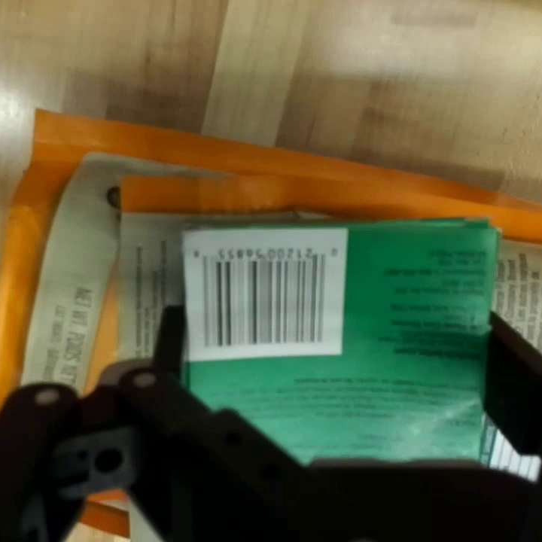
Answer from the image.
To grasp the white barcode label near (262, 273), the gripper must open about 4 cm.
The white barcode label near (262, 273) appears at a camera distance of 15 cm.
